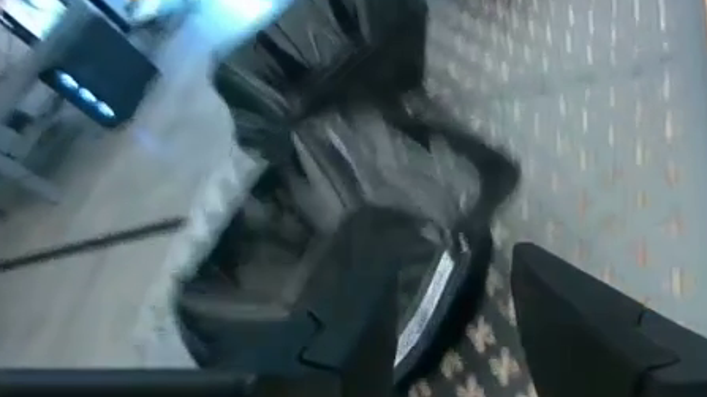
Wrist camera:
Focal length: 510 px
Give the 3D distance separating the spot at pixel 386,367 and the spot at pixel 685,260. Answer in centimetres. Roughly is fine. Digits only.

8

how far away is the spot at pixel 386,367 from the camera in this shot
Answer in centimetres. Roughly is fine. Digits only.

9

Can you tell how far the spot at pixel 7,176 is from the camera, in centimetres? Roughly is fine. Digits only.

290

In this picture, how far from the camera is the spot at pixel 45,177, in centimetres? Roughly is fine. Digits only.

322

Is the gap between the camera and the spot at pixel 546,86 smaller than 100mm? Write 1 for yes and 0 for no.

0

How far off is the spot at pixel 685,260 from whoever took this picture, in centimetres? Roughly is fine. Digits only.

12

